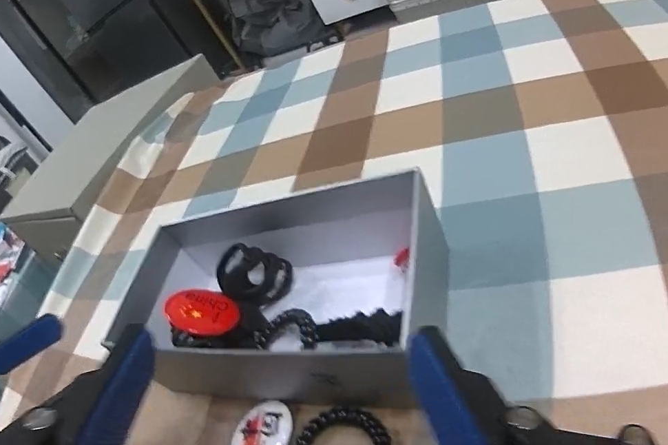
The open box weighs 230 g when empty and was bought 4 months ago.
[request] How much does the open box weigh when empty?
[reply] 230 g
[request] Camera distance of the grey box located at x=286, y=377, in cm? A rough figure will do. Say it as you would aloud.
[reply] Eighteen centimetres.
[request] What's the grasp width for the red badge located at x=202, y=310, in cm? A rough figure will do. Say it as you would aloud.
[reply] Four centimetres.
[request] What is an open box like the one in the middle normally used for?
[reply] It is normally used for storing or carrying small items.
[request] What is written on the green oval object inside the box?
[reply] The oval object is red, not green, and the word "China" can be read on it.
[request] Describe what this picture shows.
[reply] An open box holding a few small accessories sits on a checked cloth, with blue and black gripper fingers at the edge of the view.
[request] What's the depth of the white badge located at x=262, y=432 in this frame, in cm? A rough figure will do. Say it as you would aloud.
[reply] Twenty centimetres.
